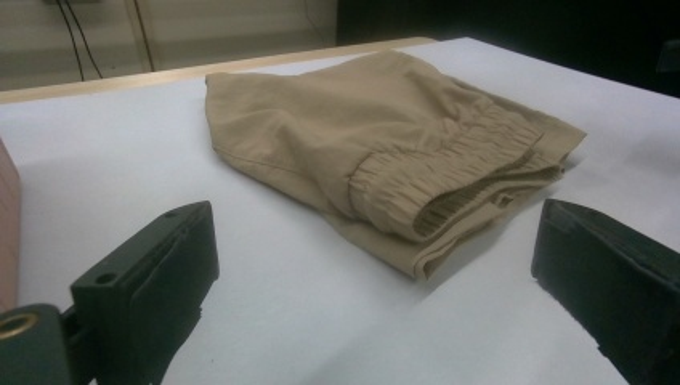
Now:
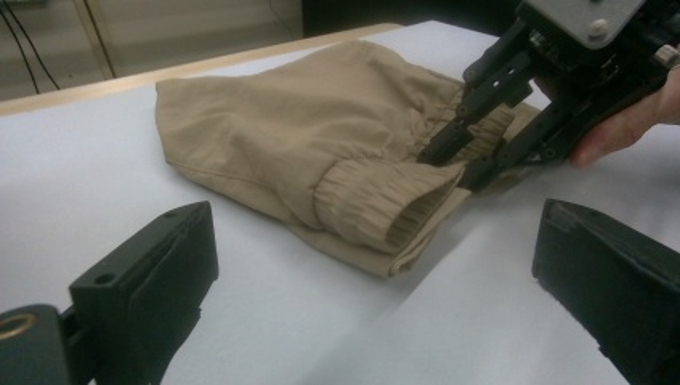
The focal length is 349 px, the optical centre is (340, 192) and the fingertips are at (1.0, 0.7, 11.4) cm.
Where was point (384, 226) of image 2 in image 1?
[412, 213]
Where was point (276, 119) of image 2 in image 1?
[316, 117]
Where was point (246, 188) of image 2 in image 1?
[288, 177]
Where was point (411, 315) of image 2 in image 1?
[430, 312]
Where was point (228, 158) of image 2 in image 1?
[273, 149]
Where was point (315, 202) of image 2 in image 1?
[350, 190]
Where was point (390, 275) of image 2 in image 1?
[416, 269]
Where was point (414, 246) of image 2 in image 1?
[441, 245]
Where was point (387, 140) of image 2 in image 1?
[421, 138]
